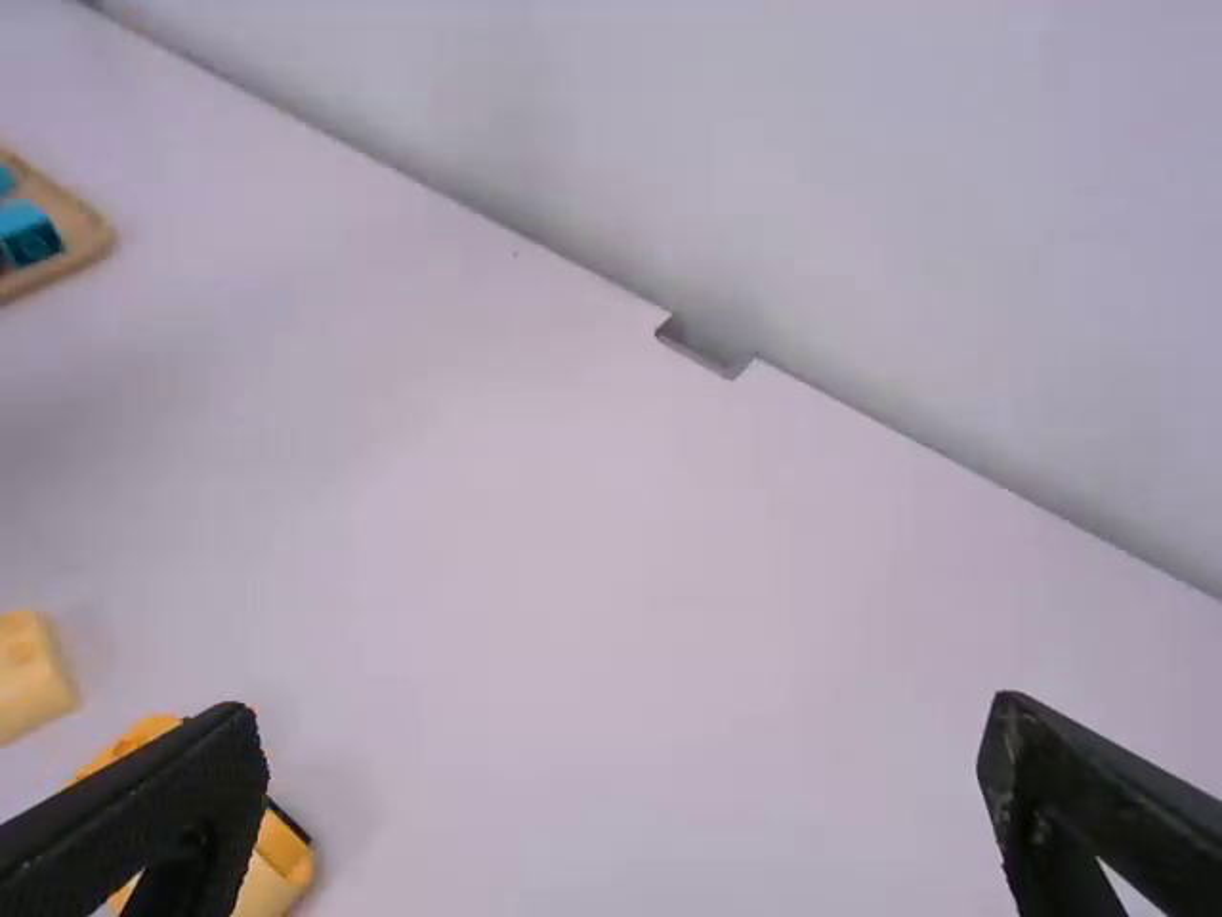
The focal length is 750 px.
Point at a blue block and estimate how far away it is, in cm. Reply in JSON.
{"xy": [31, 239], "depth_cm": 46.3}
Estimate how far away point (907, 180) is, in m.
0.403
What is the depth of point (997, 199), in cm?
38.2
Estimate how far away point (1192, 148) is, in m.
0.326
